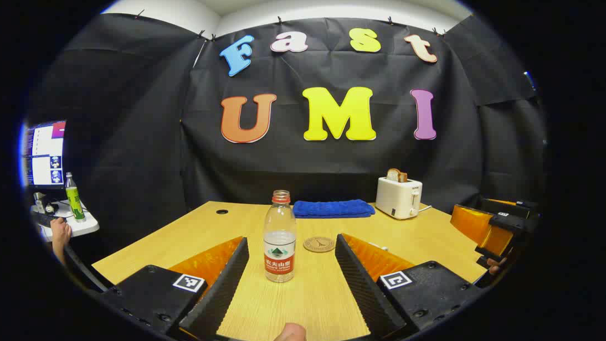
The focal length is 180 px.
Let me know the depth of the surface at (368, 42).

Around 739 mm.

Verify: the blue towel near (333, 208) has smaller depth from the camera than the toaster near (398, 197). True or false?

False.

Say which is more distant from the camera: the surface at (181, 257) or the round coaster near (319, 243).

The round coaster near (319, 243).

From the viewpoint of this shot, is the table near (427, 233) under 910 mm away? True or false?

True.

